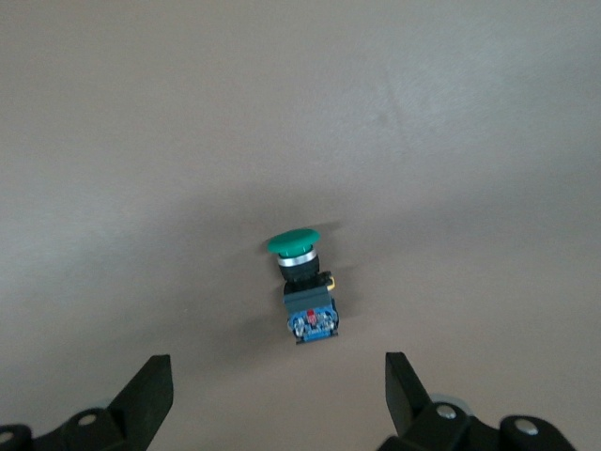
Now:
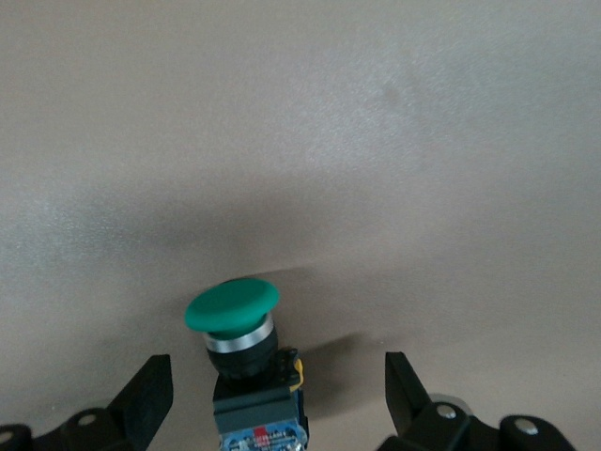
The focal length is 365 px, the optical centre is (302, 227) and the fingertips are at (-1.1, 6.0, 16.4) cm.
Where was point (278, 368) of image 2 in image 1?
[320, 279]
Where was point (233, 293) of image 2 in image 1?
[293, 234]
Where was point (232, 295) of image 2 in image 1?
[292, 237]
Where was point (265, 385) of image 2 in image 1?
[313, 285]
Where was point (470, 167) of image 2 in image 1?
[434, 158]
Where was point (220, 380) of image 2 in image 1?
[287, 283]
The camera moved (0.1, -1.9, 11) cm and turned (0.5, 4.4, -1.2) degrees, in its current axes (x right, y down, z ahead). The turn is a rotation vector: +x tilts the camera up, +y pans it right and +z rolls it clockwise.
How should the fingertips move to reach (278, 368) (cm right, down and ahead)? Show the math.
Same point in image 1: (320, 279)
Lens distortion: small
Without the rotation = (320, 279) rotated by (-0.5, -4.4, 1.2) degrees = (291, 282)
Disparity in y = 282 - 368 = -86 px
Pixels from centre = 282 - 227 = 55 px
Depth = (focal length * move down - pixels from centre * move ahead) / disparity = (365 * (-1.9) - 55 * 11) / (-86) = (-693.5 - 605) / (-86) = -1298.5 / (-86) = 15.1 cm
Right of the camera = (x - centre x) * depth / focal length = (278 - 302) * 15.1 / 365 = -1.0 cm
Down from the camera = (y - centre y) * depth / focal length = (368 - 227) * 15.1 / 365 = 5.8 cm
From the fingertips = (right, down, depth) - fingertips = (-1.0, 5.8, 15.1) - (-1.1, 6.0, 16.4) = (0.1, -0.2, -1.3) cm
Between the fingers? yes
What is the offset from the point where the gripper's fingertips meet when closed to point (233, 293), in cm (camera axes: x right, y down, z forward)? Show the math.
Same point in image 1: (293, 234)
Lens distortion: small
Without the rotation = (293, 234) rotated by (-0.5, -4.4, 1.2) degrees = (265, 237)
Disparity in y = 237 - 293 = -56 px
Pixels from centre = 237 - 227 = 10 px
Depth = (focal length * move down - pixels from centre * move ahead) / disparity = (365 * (-1.9) - 10 * 11) / (-56) = (-693.5 - 110) / (-56) = -803.5 / (-56) = 14.3 cm
Right of the camera = (x - centre x) * depth / focal length = (233 - 302) * 14.3 / 365 = -2.7 cm
Down from the camera = (y - centre y) * depth / focal length = (293 - 227) * 14.3 / 365 = 2.6 cm
From the fingertips = (right, down, depth) - fingertips = (-2.7, 2.6, 14.3) - (-1.1, 6.0, 16.4) = (-1.6, -3.4, -2.1) cm
Between the fingers? no
